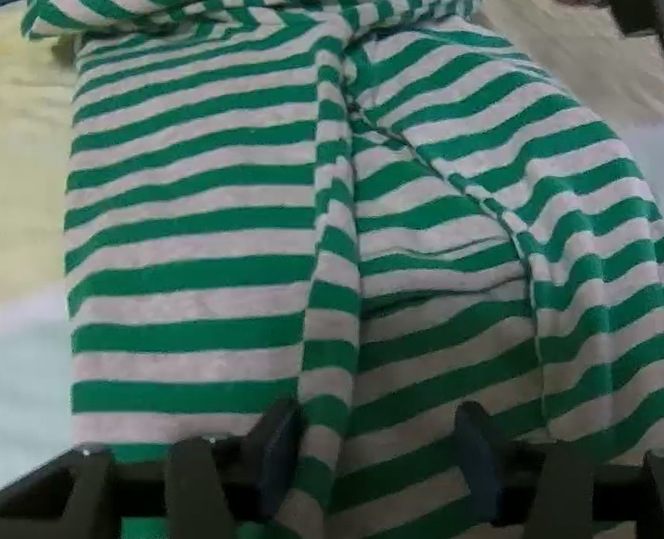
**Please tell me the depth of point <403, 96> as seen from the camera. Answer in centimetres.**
23.7 centimetres

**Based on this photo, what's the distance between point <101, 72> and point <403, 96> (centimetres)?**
14.8 centimetres

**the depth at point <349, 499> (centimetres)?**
15.1 centimetres

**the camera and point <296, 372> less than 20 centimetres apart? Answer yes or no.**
yes

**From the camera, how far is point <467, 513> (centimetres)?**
14.9 centimetres

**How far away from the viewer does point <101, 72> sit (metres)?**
0.256 metres

